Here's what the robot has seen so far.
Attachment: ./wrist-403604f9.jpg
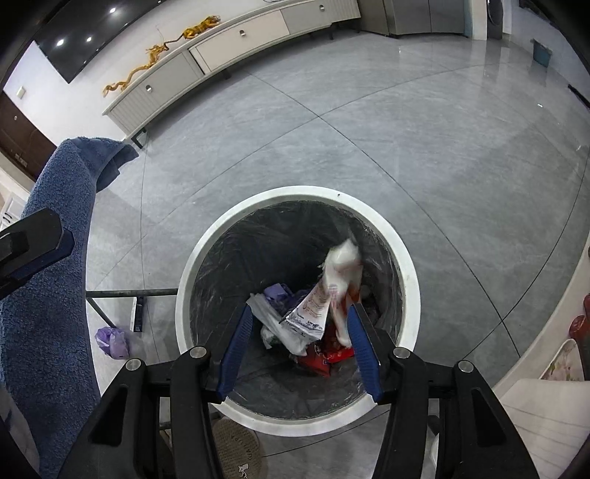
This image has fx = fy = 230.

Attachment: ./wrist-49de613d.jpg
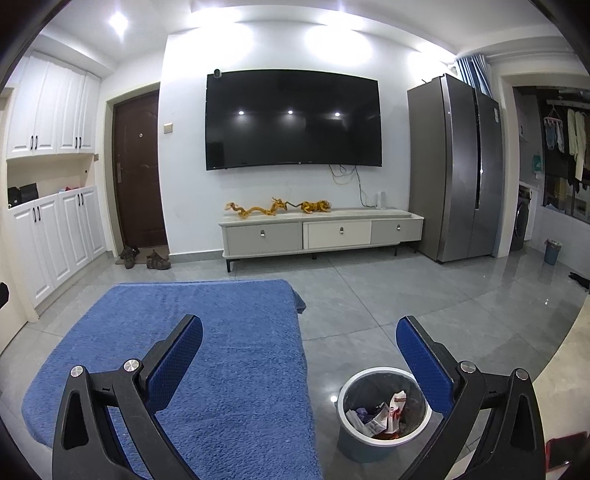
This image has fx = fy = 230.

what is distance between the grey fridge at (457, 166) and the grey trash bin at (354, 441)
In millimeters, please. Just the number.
1970
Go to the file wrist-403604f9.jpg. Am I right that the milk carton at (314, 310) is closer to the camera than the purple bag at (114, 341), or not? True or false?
true
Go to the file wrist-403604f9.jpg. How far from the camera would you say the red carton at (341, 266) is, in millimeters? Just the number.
256
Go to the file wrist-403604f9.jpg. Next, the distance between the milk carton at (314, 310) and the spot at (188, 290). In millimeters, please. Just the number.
151
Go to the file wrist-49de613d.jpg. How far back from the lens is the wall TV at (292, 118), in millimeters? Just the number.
1642
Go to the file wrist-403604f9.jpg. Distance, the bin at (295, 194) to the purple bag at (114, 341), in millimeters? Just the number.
690
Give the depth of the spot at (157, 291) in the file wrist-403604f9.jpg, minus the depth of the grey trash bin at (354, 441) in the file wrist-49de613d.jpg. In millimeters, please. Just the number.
120
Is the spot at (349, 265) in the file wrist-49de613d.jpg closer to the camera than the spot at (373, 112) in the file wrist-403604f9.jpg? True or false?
false
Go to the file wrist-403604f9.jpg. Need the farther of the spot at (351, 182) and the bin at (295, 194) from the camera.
spot at (351, 182)
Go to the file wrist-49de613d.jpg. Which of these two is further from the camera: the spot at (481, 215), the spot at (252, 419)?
spot at (481, 215)
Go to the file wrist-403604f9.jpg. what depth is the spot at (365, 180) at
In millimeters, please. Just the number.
505
